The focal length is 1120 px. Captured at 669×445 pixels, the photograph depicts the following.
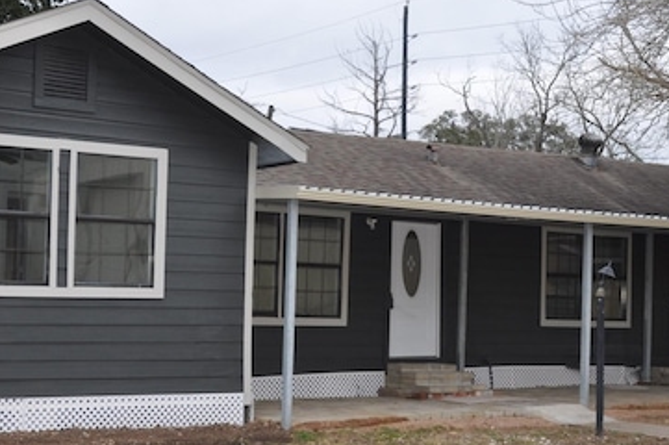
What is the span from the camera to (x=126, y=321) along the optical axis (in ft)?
34.5

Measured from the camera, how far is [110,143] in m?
10.5

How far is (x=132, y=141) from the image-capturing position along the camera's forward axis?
1059 cm

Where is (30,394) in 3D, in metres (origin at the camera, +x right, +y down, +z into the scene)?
(-2.76, 1.56, 10.03)

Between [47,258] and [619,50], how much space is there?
307 inches

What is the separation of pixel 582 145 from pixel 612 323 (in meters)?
3.15

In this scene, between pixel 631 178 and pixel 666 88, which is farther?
pixel 631 178

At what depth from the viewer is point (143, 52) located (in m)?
10.4

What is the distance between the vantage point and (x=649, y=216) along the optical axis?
15.0 meters

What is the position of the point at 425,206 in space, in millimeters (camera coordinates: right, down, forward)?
(963, -165, 12016)

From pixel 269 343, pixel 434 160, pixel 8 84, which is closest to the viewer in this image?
pixel 8 84

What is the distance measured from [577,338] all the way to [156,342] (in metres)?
7.64

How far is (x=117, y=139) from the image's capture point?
34.5 ft

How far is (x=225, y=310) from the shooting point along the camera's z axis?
1117cm

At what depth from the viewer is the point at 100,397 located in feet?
34.1

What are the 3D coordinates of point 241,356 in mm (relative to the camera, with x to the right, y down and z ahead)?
(-939, 1361, 11291)

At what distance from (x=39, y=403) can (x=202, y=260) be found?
2102mm

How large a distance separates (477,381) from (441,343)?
29.1 inches

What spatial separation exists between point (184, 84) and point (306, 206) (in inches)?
121

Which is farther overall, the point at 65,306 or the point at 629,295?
the point at 629,295

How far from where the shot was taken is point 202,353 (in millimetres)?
11017

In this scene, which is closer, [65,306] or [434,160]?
[65,306]

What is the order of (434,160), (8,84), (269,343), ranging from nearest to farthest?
(8,84), (269,343), (434,160)
